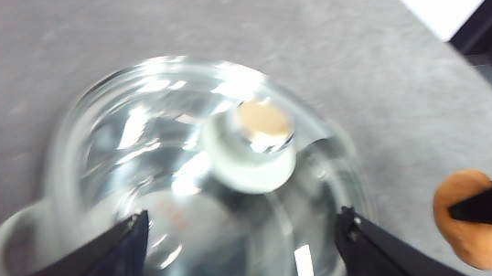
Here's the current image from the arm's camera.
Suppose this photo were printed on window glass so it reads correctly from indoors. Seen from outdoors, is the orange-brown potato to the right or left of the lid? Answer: left
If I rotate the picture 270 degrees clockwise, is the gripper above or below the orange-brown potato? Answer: below
